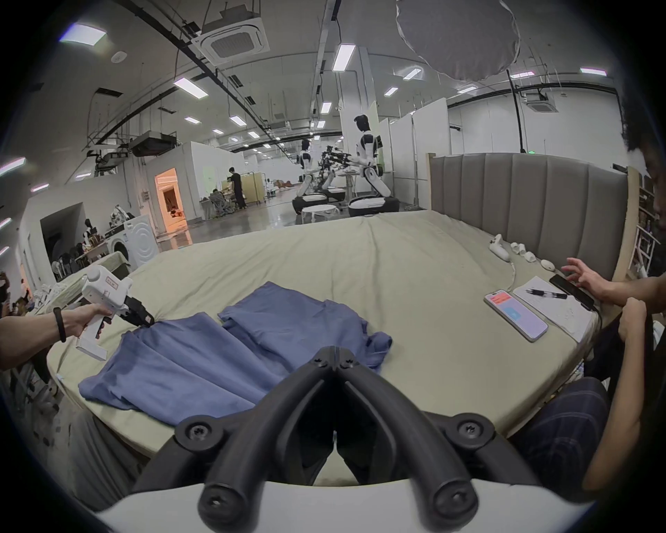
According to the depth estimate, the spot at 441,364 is 233 mm from the camera.
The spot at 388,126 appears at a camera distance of 3560 mm.
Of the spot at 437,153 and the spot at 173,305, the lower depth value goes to the spot at 173,305.
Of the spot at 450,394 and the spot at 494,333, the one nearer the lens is the spot at 450,394.
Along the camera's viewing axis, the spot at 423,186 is 2950 mm out.
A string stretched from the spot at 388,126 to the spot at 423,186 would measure 1871 mm.
